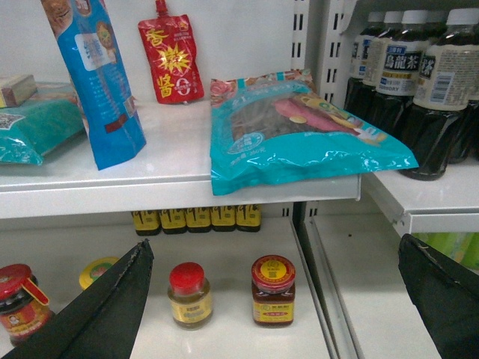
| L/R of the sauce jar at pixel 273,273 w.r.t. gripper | right |
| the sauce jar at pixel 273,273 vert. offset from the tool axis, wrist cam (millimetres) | 289 down |
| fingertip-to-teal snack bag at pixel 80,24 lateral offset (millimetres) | 168 to the left |
